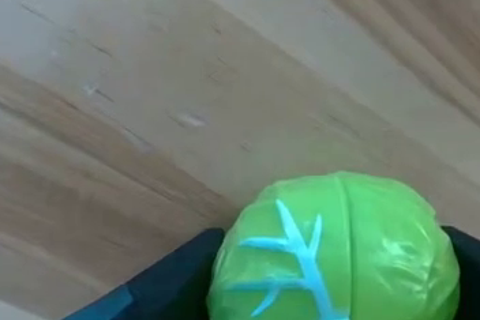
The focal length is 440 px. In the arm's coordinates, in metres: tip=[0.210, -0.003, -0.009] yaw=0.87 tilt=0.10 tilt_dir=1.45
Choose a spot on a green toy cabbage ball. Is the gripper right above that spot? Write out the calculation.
Green toy cabbage ball: pixel (333, 297)
Spot straight below the gripper: (336, 247)
Gap right in the image ≈ -0.006 m
Gap up in the image ≈ 0.008 m (measured in the arm's xy plane; from this camera angle, the point appears below the landing spot)
Image right, in the arm's axes = (cos(yaw), sin(yaw)) = (cos(0.87), sin(0.87)) = (0.645, 0.764)
Image up, in the arm's axes = (-sin(yaw), cos(yaw)) = (-0.764, 0.645)
Move = gap right * image right + gap up * image up = -0.006 * (0.645, 0.764) + 0.008 * (-0.764, 0.645) = (-0.010, 0.001) m
Target = tip + move = (0.210, -0.003) + (-0.010, 0.001) = (0.200, -0.002) m
Length of the move = sqrt((-0.010)^2 + 0.001^2) = 0.010 m
Lined up (within 0.02 m)? 0.010 < 0.02, so yes
